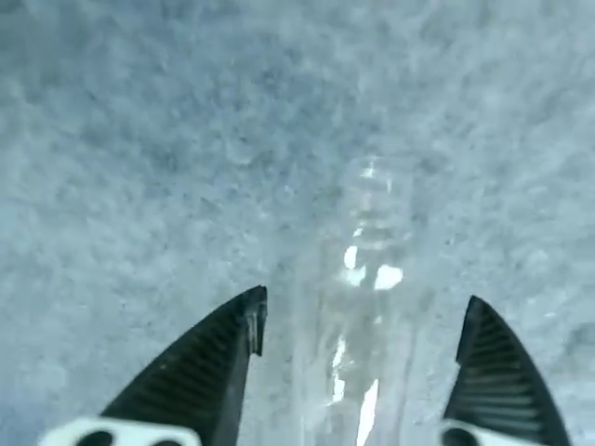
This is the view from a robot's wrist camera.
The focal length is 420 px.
[INFO] the spot at pixel [152, 244] distance from viewpoint (millimeters): 144
[INFO] farther of the spot at pixel [173, 198] and the spot at pixel [499, 52]: spot at pixel [173, 198]
[INFO] the spot at pixel [432, 80] camera depth (millimeters): 112
[INFO] estimated depth of the spot at pixel [212, 143] (millimeters): 125
[INFO] the spot at pixel [221, 265] distance from lens (millimeters): 146
[INFO] 3D dist the spot at pixel [221, 265] to the spot at pixel [212, 143] (millimeters): 44
[INFO] the spot at pixel [173, 198] to the spot at pixel [499, 52] straight line (millimeters): 103
